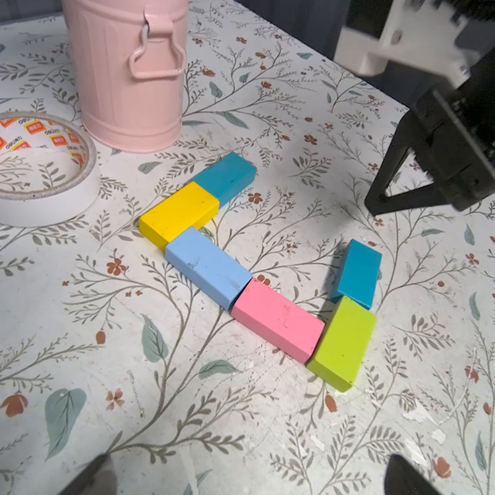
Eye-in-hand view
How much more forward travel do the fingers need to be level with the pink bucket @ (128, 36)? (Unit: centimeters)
21.2cm

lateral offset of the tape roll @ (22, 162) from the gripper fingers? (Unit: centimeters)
left: 18.0cm

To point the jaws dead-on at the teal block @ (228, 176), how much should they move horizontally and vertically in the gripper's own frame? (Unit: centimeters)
left: 1.8cm; up: 4.0cm

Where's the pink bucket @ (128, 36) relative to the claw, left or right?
left

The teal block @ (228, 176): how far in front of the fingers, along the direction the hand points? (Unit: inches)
9.3in

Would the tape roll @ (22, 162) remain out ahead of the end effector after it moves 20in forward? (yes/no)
no

